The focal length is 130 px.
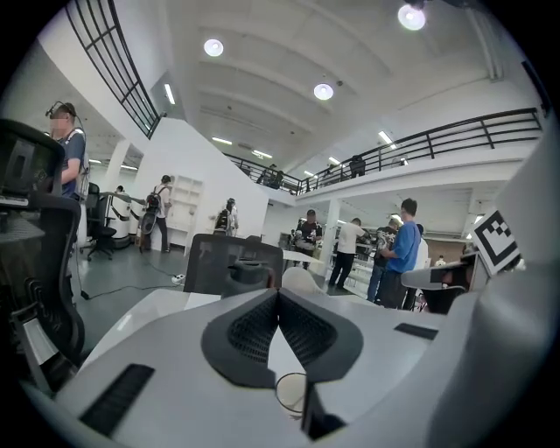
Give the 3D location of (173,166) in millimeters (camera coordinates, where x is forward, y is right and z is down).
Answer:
(2588, -2559, -1443)

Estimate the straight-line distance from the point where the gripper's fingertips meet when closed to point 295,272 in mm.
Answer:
916

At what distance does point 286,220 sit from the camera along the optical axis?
5461 millimetres

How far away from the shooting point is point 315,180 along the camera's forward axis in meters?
4.815

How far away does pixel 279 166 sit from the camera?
7158 mm

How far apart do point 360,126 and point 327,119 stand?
1.574 meters

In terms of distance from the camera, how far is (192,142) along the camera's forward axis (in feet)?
8.933

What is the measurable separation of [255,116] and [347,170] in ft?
13.975

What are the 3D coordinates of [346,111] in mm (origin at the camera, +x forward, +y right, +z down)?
(3357, 2336, -3873)

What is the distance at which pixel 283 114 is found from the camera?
4222 millimetres

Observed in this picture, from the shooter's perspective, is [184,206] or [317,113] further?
[317,113]

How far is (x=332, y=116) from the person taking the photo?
3.908 metres

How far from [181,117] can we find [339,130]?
6.086m

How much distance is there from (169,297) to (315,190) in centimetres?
428.9

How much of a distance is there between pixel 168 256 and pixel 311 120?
20.700 feet

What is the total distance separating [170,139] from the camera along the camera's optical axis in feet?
8.164

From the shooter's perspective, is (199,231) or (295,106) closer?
(199,231)

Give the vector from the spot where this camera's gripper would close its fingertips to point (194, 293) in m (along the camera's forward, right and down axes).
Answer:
(0.334, -0.342, 0.221)

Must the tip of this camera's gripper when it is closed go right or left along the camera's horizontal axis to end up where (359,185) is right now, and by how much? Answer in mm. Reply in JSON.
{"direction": "right", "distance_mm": 1856}

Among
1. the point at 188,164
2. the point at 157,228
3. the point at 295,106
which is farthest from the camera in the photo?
the point at 295,106

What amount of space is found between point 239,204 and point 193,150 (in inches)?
72.75

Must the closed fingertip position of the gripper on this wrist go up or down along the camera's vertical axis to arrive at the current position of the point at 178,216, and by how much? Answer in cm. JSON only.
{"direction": "up", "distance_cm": 26.6}

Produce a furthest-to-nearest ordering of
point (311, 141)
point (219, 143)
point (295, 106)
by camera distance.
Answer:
point (219, 143) → point (311, 141) → point (295, 106)

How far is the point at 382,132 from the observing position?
3.215 meters

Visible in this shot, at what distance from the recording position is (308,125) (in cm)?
456.5

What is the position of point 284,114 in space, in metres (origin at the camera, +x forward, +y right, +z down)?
(4.220, 0.260, -4.308)

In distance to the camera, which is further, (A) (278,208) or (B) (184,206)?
(A) (278,208)
